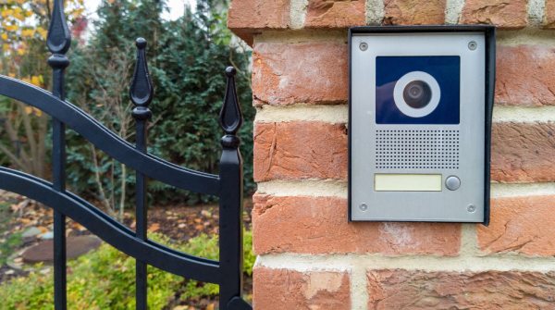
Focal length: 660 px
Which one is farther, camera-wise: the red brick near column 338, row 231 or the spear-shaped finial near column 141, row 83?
spear-shaped finial
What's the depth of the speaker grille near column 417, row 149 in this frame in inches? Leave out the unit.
27.4
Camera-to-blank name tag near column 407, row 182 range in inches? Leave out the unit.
27.6
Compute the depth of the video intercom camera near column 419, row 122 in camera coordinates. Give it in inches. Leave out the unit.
27.3
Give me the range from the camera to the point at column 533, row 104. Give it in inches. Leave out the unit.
27.6
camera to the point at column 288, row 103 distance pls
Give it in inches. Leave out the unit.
28.0
